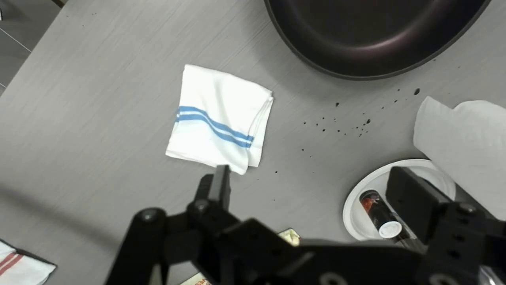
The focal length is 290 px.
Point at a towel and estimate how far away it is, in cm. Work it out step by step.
Location: (215, 126)
Opposite edges: (210, 166), (230, 74)
Size in the image = √((230 - 210)² + (166 - 74)²) = 94 px
True size ≈ 15.9 cm
Distance from the camera = focal length · true size / size in the image = 290 · 15.9 / 94 = 49.1 cm
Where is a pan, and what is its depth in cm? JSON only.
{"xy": [368, 43], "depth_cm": 43.3}
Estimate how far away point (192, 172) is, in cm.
54.5
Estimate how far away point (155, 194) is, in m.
0.567
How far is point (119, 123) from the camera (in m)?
0.488
